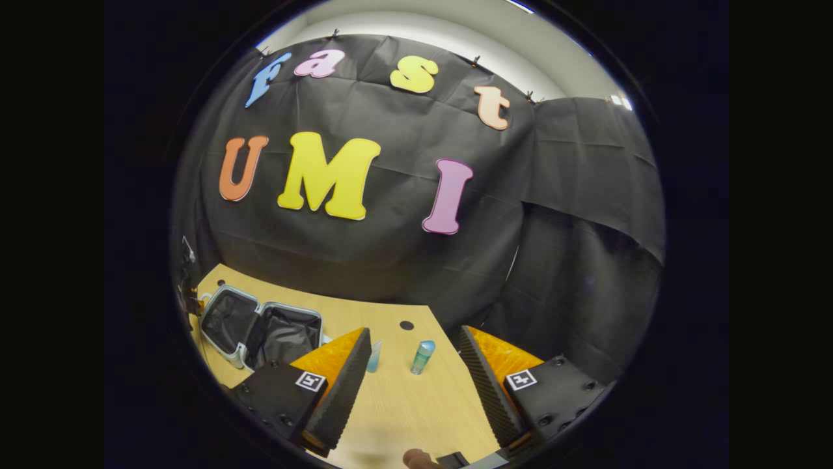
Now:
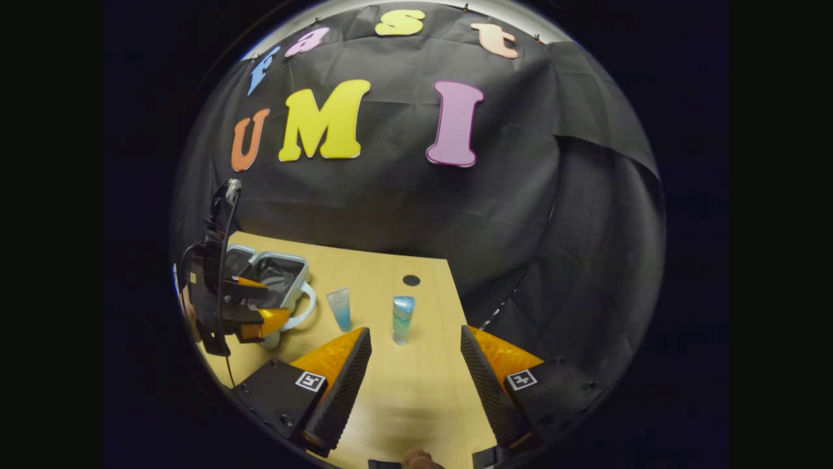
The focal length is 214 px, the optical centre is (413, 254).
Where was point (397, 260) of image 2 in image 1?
[389, 308]
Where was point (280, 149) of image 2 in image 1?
[280, 193]
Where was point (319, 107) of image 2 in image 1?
[327, 159]
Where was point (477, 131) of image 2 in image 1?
[463, 204]
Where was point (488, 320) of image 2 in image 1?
hidden
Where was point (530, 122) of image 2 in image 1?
[504, 191]
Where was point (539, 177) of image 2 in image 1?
[505, 237]
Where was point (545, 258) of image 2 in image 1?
[507, 300]
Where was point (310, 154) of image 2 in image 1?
[313, 207]
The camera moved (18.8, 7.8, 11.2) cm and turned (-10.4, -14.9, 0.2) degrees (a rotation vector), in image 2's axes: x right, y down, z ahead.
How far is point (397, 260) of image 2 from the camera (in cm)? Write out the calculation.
In image 1: (389, 308)
Lens distortion: too large to triangulate
Depth by eye ≈ 78.8 cm
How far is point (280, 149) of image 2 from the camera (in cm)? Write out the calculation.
In image 1: (280, 193)
Lens distortion: too large to triangulate
Depth by eye ≈ 59.1 cm
